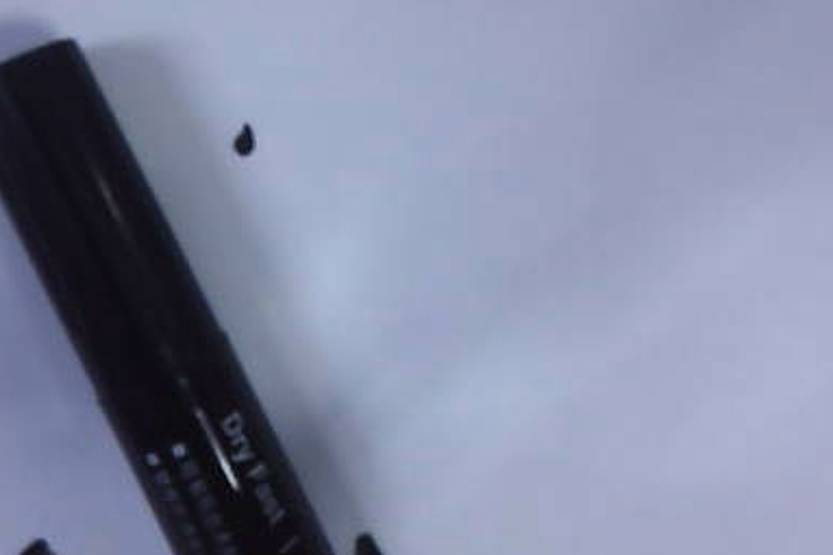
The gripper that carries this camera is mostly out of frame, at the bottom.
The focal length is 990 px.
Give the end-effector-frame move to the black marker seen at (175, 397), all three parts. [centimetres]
left: 0.6 cm; up: 0.4 cm; forward: 1.7 cm
